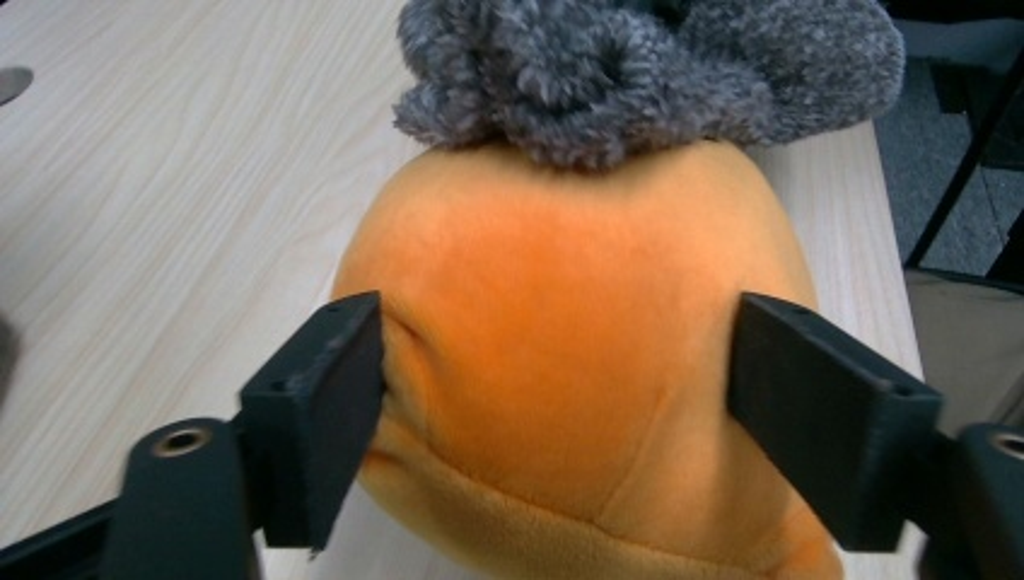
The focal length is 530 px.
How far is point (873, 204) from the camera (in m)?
0.222
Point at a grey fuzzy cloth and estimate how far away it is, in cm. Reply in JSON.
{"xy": [600, 80], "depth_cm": 9.7}
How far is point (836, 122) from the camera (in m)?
0.158
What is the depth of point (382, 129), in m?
0.278
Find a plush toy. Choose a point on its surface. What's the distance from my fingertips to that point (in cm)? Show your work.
Where the fingertips would meet: pixel (556, 325), depth ~ 11.4 cm
Plush toy: pixel (563, 245), depth ~ 9.1 cm
Ahead = object depth - fingertip depth = 9.1 - 11.4 = -2.3 cm
Right of the fingertips ~ -0.1 cm
Down from the fingertips ~ -1.5 cm
Total distance = sqrt(ahead**2 + right**2 + down**2) = sqrt((-2.3)**2 + (-0.1)**2 + (-1.5)**2) = 2.7 cm
